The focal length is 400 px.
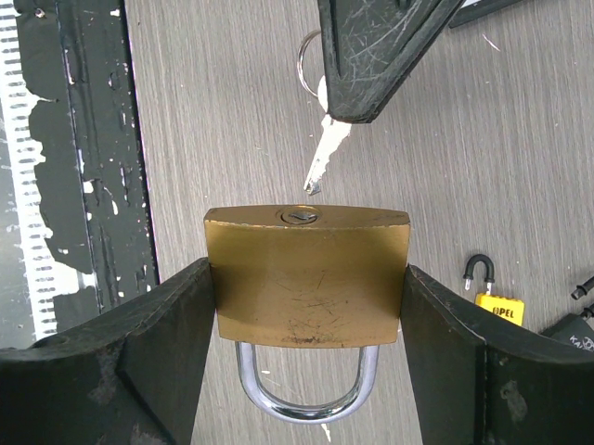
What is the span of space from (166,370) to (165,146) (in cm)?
35.7

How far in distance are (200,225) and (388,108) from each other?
0.758 ft

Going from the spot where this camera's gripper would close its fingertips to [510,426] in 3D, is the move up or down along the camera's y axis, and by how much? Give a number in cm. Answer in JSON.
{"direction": "down", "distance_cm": 1.7}

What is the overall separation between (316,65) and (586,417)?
411 mm

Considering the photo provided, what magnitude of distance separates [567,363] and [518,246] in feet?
1.393

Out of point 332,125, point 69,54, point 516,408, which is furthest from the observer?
point 69,54

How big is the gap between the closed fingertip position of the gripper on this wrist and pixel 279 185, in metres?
0.276

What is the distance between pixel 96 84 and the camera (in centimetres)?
41.5

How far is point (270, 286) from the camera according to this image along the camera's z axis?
0.135 meters

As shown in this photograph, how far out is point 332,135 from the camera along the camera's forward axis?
141 mm

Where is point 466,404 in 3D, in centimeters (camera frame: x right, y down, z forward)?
(3.5, 3.8, 8.0)

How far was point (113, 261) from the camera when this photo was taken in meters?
0.421

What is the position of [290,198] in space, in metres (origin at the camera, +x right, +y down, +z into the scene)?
(-0.007, -0.025, 0.419)

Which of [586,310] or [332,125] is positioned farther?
[586,310]

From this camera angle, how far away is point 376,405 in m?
0.425

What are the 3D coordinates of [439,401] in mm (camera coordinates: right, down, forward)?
(36, 45, 98)

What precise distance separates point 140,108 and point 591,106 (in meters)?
0.479

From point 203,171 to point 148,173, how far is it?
0.056m

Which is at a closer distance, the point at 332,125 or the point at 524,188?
the point at 332,125

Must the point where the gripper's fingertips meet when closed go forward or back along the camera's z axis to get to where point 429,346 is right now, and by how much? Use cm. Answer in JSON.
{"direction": "back", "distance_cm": 4.4}

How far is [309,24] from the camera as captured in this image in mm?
414

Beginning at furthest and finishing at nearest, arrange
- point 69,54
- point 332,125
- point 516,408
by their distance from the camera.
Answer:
point 69,54, point 332,125, point 516,408

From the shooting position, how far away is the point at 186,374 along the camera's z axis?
11.1 cm

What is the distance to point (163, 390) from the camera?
9.4 centimetres

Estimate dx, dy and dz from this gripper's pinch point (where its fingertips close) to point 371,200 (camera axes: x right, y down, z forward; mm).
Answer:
(74, -40, 270)

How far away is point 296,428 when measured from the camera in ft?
1.397
